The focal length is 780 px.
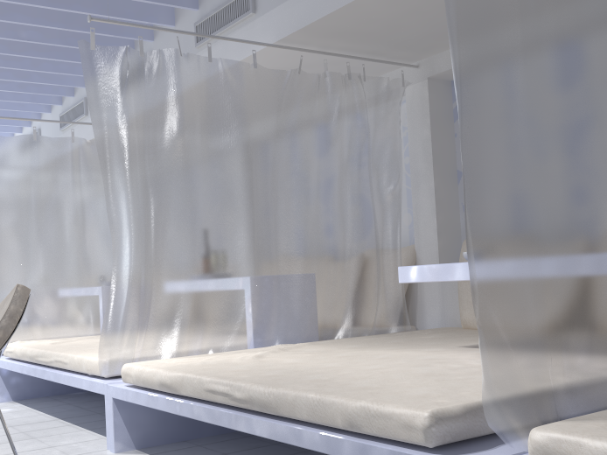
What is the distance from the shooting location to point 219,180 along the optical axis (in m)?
3.90

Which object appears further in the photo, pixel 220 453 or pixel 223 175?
pixel 223 175

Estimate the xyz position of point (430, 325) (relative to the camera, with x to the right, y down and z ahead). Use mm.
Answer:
(766, 587, 4651)

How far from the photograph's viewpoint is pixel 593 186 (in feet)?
6.42

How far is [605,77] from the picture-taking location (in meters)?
2.04

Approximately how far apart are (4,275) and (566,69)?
14.6 feet

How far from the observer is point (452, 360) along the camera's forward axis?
8.62 ft

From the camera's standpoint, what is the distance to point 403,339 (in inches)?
147

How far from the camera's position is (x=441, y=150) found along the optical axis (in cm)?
467

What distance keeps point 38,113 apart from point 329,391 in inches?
253

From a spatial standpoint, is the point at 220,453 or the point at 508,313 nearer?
the point at 508,313

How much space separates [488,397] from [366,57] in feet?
10.6

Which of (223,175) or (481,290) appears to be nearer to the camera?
(481,290)

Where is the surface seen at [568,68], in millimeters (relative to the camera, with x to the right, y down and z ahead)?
(674, -403, 1977)

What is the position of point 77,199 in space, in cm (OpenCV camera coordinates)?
(-166, -20, 571)

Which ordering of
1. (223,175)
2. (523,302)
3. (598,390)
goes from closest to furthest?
(523,302) → (598,390) → (223,175)

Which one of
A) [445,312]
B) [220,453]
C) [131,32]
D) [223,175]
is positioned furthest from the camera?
[131,32]

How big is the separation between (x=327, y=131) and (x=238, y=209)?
742 millimetres

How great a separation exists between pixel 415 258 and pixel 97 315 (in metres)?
2.45

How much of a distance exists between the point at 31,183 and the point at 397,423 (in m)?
4.35

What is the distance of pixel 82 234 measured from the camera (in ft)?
18.8

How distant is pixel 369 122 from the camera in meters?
4.55

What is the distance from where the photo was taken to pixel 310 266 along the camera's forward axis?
4.15 meters
